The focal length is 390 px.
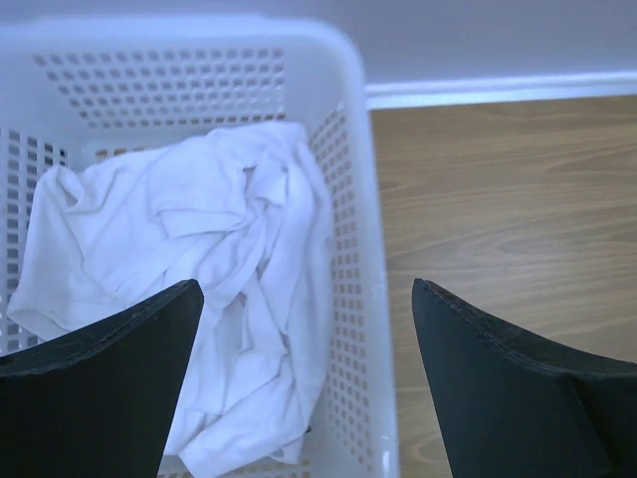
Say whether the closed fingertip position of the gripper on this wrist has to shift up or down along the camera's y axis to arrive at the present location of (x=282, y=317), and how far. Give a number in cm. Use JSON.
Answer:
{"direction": "down", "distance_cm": 3.9}

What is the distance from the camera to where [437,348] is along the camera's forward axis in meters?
0.12

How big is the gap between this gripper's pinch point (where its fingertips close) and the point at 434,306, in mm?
50

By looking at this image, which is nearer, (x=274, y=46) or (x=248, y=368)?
(x=274, y=46)

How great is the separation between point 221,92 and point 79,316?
0.20 m

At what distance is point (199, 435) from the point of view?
29.7 cm

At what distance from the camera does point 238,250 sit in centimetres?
29.8

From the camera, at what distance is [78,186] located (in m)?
0.30

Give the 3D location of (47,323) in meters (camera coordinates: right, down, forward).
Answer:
(-0.202, 0.058, 0.284)

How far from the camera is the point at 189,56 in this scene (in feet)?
0.85

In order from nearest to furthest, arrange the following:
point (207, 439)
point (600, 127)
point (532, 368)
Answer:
point (532, 368) < point (207, 439) < point (600, 127)

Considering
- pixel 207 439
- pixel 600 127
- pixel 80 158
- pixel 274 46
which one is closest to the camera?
pixel 274 46

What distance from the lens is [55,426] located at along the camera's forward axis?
0.07 meters

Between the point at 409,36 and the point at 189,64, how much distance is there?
0.16 meters

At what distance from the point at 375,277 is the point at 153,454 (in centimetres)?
15.8

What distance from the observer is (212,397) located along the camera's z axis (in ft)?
0.99

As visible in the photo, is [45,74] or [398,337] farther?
[398,337]

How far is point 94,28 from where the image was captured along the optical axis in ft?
0.78

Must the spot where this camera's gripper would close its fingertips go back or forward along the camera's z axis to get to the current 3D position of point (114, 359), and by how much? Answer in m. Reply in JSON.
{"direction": "back", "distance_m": 0.061}

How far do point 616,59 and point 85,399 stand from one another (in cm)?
46.8

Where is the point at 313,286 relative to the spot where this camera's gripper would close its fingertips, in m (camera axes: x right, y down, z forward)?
(0.000, 0.015, 0.144)

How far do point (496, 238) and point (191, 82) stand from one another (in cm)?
28.8

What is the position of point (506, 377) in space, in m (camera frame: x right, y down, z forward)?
(0.036, 0.026, 0.075)

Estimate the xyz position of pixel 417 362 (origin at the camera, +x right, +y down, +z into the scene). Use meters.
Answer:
(0.085, 0.104, 0.342)

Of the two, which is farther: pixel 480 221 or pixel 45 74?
pixel 480 221

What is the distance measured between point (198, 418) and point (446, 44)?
354 millimetres

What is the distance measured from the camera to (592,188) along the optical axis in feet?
1.21
